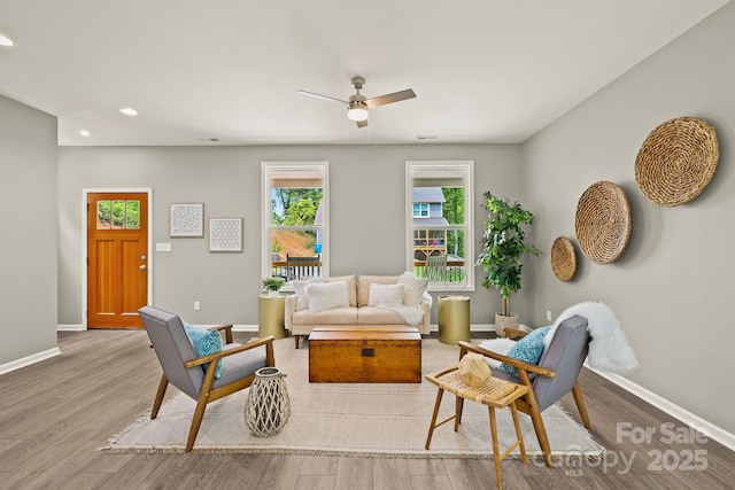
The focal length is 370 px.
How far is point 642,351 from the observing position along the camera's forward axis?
3.08 meters

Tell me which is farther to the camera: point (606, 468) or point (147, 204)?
point (147, 204)

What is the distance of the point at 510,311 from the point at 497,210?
61.5 inches

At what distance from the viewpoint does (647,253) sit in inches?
119

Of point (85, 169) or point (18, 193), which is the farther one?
point (85, 169)

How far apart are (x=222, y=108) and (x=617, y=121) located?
3969mm

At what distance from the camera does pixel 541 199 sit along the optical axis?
15.9ft

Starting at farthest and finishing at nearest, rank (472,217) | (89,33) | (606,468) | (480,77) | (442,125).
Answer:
(472,217), (442,125), (480,77), (89,33), (606,468)

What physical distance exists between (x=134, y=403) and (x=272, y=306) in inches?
80.2

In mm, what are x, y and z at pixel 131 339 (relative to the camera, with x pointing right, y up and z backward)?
(-3224, -1287, -5016)

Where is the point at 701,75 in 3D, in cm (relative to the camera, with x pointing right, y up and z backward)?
(230, 117, -253)

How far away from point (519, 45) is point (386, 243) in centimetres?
320

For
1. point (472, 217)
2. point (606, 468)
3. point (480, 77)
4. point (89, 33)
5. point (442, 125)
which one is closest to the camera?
point (606, 468)

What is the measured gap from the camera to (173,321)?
2289mm

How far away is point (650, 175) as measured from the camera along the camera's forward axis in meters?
2.87

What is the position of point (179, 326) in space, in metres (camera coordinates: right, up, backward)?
(-1.18, -0.51, -2.31)

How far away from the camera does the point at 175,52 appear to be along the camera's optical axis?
288cm

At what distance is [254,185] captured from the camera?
217 inches

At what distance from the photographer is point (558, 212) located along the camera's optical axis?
4.42 m

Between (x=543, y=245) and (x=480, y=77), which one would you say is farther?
(x=543, y=245)

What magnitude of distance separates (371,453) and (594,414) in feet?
5.76

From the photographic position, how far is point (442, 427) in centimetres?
255

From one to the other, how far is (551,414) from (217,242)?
15.5 ft
